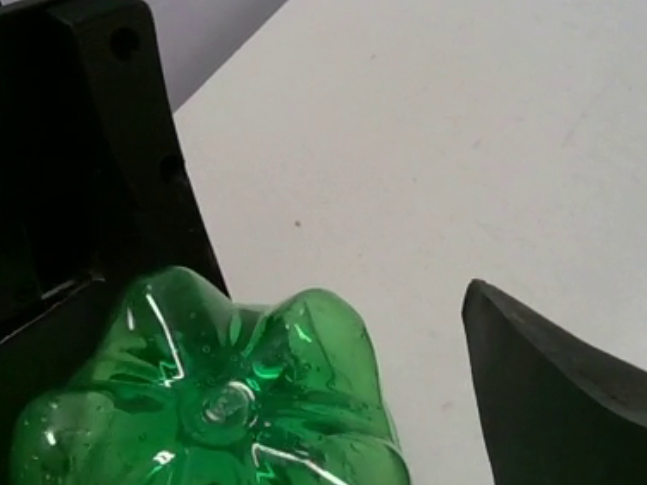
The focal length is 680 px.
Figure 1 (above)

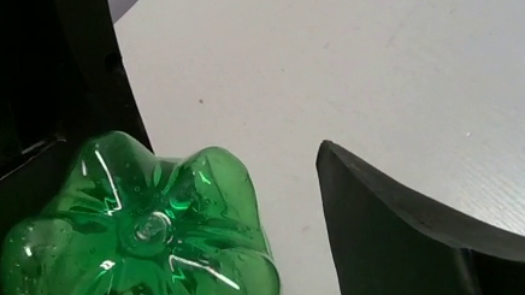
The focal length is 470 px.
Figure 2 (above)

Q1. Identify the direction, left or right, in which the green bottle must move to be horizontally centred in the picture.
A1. Right

